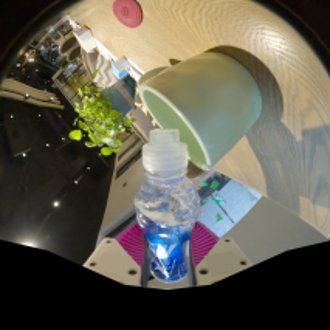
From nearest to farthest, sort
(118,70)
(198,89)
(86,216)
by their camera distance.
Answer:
(198,89), (118,70), (86,216)

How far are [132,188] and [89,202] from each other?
178.9 centimetres

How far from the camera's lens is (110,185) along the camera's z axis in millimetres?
3853

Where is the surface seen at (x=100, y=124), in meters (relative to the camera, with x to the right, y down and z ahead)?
(-0.225, -0.139, 0.415)

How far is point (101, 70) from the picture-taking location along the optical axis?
3.226ft

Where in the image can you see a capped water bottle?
(165,211)

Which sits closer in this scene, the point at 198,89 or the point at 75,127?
the point at 198,89

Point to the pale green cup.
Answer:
(207,100)

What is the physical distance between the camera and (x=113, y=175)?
4.350 metres

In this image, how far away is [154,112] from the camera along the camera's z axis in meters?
0.150

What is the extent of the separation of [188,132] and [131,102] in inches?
14.53

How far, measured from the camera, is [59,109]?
14.220ft

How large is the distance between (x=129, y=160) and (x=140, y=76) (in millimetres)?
4384

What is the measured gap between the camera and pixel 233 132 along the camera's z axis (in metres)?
0.089

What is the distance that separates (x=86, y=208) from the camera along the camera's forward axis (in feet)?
9.668

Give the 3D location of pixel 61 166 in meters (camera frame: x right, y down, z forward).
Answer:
(-2.933, 0.033, 2.969)

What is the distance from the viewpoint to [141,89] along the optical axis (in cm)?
10.2

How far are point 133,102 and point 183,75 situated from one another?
0.427 meters

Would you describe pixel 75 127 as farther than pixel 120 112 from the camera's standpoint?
Yes
